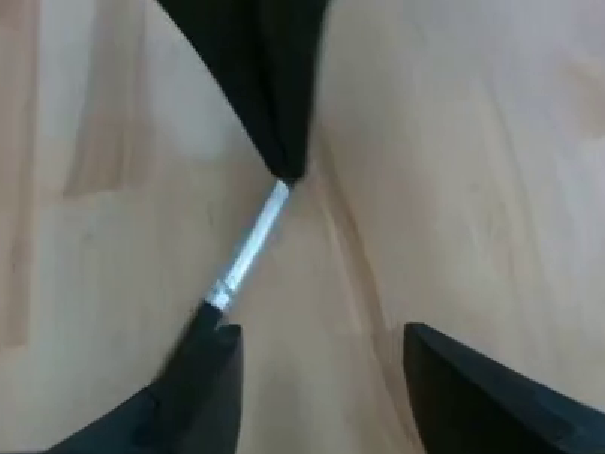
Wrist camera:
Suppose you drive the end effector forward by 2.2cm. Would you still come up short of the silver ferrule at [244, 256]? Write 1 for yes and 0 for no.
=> 1
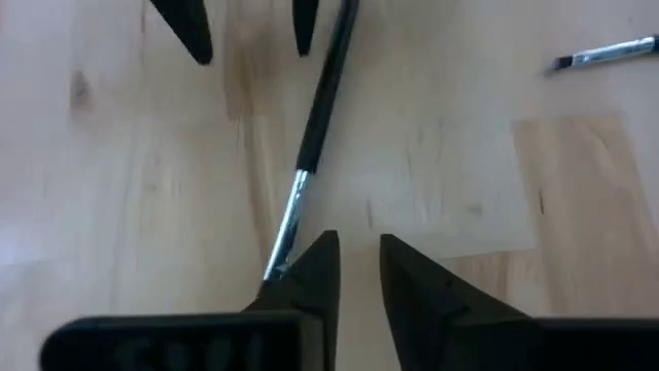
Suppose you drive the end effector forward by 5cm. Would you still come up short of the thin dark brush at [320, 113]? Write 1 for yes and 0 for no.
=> 0
